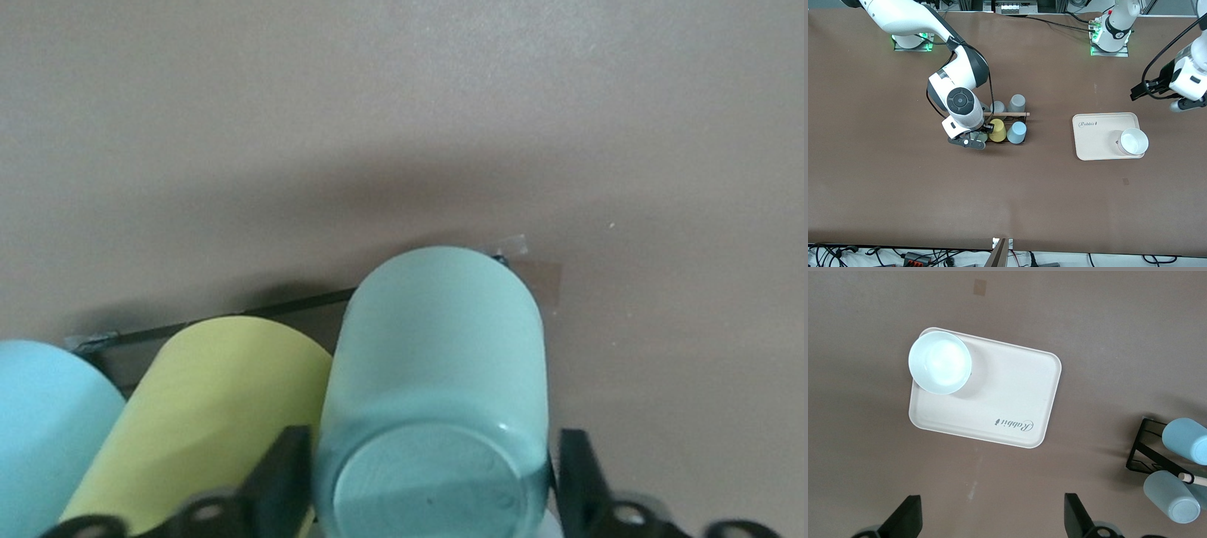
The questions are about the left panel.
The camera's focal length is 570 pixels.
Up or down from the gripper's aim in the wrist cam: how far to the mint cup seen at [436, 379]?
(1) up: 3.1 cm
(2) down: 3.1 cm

(1) up: 3.1 cm

